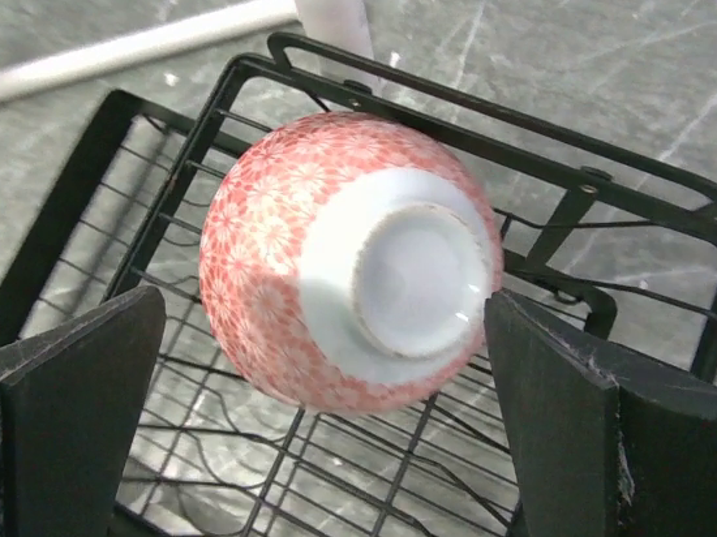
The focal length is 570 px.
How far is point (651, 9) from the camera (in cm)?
47.8
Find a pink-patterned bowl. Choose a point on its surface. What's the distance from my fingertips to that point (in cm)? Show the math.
Where the fingertips would meet: at (323, 300), depth ≈ 14.9 cm
Pink-patterned bowl: at (352, 257), depth ≈ 16.4 cm
Forward = object depth − fingertip depth = 16.4 − 14.9 = 1.5 cm
Right of the fingertips ≈ 0.8 cm
Down from the fingertips ≈ -1.1 cm
Total distance = √(forward² + right² + down²) = √(1.5² + 0.8² + (-1.1)²) = 2.0 cm
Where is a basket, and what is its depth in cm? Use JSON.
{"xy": [252, 469], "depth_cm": 43.1}
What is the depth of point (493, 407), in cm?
41.6
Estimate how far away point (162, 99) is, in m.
0.519
